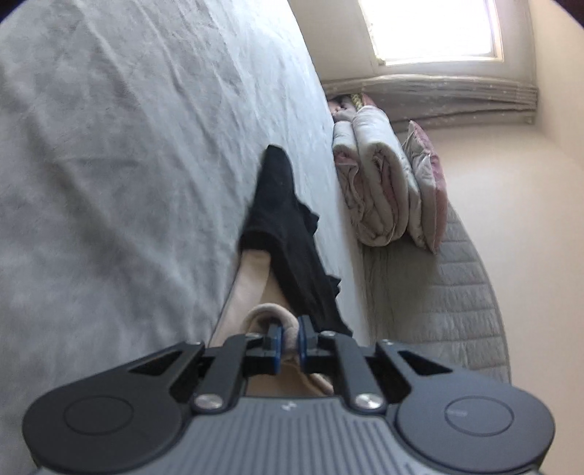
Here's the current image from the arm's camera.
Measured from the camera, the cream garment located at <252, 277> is 20 centimetres away.
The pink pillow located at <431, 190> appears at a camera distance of 100 centimetres.
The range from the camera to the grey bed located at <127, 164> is 11 centimetres.
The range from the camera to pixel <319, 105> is 89 centimetres.
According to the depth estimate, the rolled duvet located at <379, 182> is 101 centimetres from the camera.
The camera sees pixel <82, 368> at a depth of 7 centimetres.
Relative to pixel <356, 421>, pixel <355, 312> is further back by 72 centimetres.
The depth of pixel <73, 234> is 8 centimetres.
